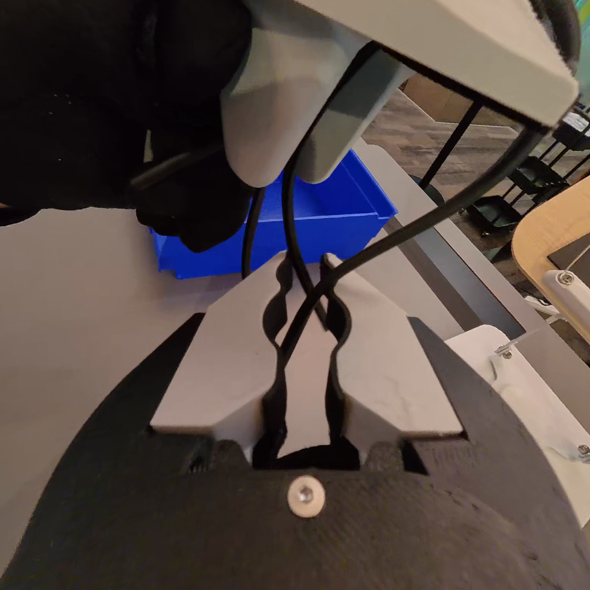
Q1. Checking: how far is the point at (50,492) from my camera right now in cm? No need to be exact. Number only.
A1. 6

Q2. Which has the larger distance to the camera, the point at (7,241) or the point at (135,426)?
A2. point at (7,241)

Q3. Estimate the distance between the camera and the point at (160,394). Use cm. No need to be exact. Number only.
A3. 7

Q4. What's the distance from my viewpoint to the point at (202,377) in cm? No need to be exact. Number only.
A4. 8

Q5. Which is nearer to the camera, would you say: the point at (535,173) or the point at (349,58)?
A5. point at (349,58)

